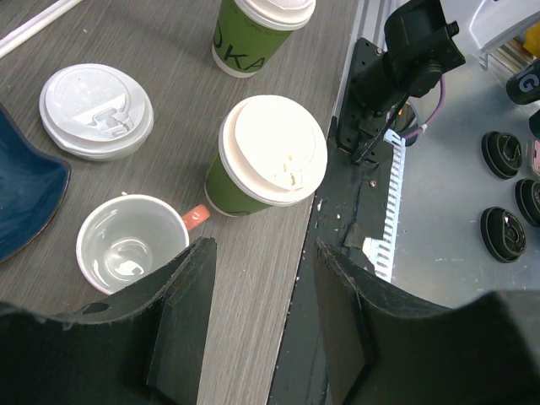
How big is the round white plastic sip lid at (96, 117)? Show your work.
Actual size ≈ 8.7 cm
Edges: (96, 64), (96, 159)
Size in the image = 159 − 64 = 95 px
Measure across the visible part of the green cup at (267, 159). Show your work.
Actual size ≈ 8.4 cm
Edges: (219, 145), (323, 177)
Size in the image = √((323 − 219)² + (177 − 145)²) = 109 px
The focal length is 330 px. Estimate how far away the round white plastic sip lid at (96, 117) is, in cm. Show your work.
Depth = focal length × actual size / size in the image = 330 × 8.7 / 95 = 30.2 cm
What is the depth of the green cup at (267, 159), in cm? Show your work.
Depth = focal length × actual size / size in the image = 330 × 8.4 / 109 = 25.4 cm
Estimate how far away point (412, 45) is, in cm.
34.7
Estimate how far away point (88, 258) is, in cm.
21.0
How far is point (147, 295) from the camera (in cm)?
8.3
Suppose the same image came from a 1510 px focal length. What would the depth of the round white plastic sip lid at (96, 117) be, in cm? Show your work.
Depth = focal length × actual size / size in the image = 1510 × 8.7 / 95 = 138.3 cm
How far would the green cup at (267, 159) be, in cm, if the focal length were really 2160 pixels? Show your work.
Depth = focal length × actual size / size in the image = 2160 × 8.4 / 109 = 166.5 cm
